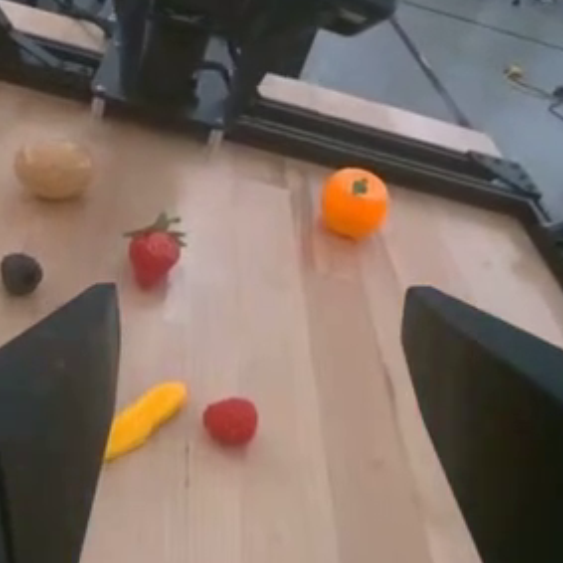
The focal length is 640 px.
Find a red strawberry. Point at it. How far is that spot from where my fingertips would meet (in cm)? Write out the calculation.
Where the fingertips would meet: pixel (251, 324), depth: about 10.9 cm
Red strawberry: pixel (233, 412), depth: about 32.3 cm
Ahead = object depth - fingertip depth = 32.3 - 10.9 = 21.4 cm
Right of the fingertips: about 1.2 cm
Down from the fingertips: about 8.1 cm
Straight-line distance = sqrt(ahead^2 + right^2 + down^2) = sqrt(21.4^2 + 1.2^2 + 8.1^2) = 22.9 cm
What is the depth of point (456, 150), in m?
0.67
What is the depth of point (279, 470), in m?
0.32
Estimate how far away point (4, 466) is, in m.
0.06
